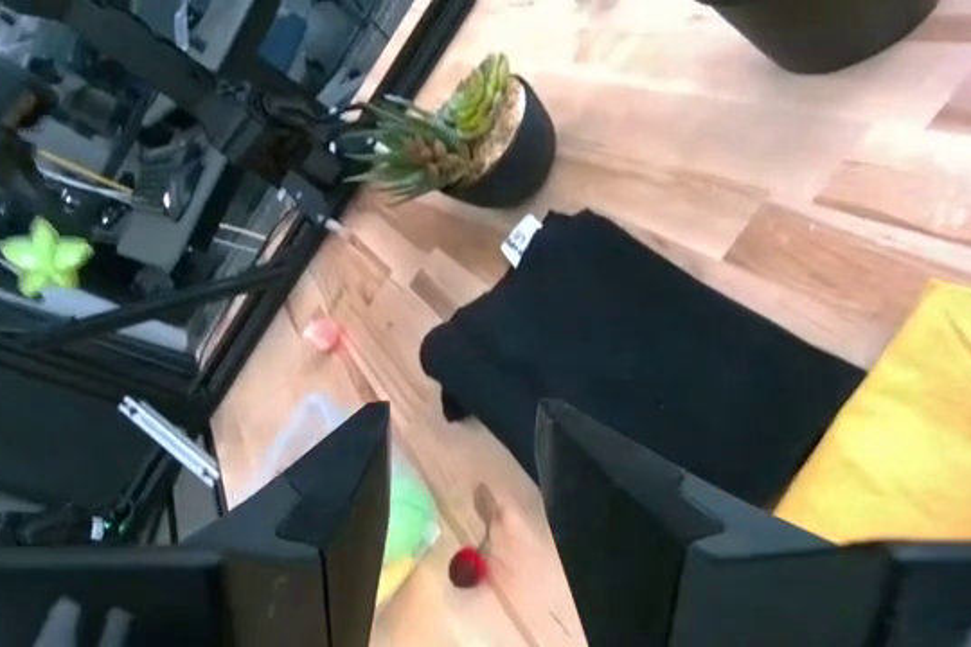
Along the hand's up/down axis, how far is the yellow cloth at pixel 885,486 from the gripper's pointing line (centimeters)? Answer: down: 7.8
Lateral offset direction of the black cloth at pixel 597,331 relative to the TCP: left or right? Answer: right
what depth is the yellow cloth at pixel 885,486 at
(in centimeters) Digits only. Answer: 21.7
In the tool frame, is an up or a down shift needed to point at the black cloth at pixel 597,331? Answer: down
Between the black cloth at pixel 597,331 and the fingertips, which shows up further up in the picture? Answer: The black cloth at pixel 597,331
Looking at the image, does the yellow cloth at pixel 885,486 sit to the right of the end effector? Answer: Yes
